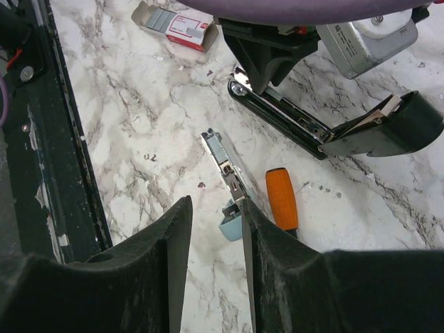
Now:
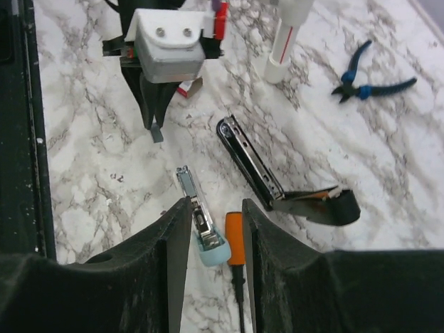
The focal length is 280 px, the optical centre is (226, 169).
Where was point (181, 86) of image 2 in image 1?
[193, 41]
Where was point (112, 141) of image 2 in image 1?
[139, 122]
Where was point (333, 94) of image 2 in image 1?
out of view
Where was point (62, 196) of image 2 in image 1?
[107, 186]
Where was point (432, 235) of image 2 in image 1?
out of view
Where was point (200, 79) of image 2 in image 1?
[212, 25]
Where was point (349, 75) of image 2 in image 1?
out of view
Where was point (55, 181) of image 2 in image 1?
[98, 173]
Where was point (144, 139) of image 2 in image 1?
[168, 111]
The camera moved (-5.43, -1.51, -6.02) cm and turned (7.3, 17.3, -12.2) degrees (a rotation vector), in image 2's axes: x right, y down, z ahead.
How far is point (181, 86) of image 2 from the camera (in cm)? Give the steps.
In image 1: (193, 41)
Lens distortion: small
Corrected for the turn = (193, 41) rotated by (-7.3, -17.3, 12.2) degrees = (132, 62)
Parallax in x = 132 - 181 = -49 px
Pixels from centre = 132 - 226 = -94 px
Depth = (focal length · move right - pixels from centre · move ahead) / parallax = (280 · (-5.43) - (-94) · (-6.02)) / (-49) = (-1520.4 - 565.88) / (-49) = -2086.28 / (-49) = 42.6 cm
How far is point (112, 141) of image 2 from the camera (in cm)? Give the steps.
In image 1: (139, 122)
Lens distortion: small
Corrected for the turn = (139, 122) rotated by (-7.3, -17.3, 12.2) degrees = (47, 125)
Parallax in x = 47 - 112 = -65 px
Pixels from centre = 47 - 226 = -179 px
Depth = (focal length · move right - pixels from centre · move ahead) / parallax = (280 · (-5.43) - (-179) · (-6.02)) / (-65) = (-1520.4 - 1077.58) / (-65) = -2597.98 / (-65) = 40.0 cm
